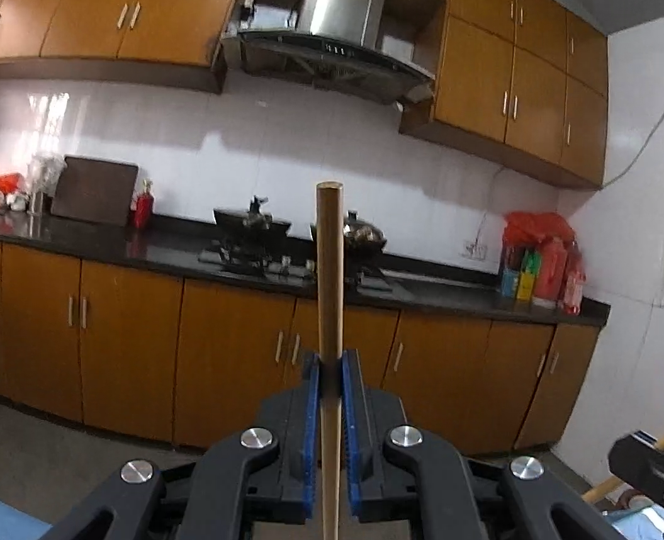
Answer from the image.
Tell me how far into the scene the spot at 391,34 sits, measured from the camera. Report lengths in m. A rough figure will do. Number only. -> 1.8
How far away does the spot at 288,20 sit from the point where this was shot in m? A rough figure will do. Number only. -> 1.6
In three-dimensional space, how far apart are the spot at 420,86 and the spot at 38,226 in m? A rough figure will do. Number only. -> 1.7
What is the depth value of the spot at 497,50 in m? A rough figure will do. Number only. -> 1.5
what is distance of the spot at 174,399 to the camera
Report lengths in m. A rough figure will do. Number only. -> 1.3
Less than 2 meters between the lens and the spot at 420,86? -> yes
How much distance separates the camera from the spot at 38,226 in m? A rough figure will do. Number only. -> 1.3
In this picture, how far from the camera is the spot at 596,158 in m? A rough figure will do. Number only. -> 1.7
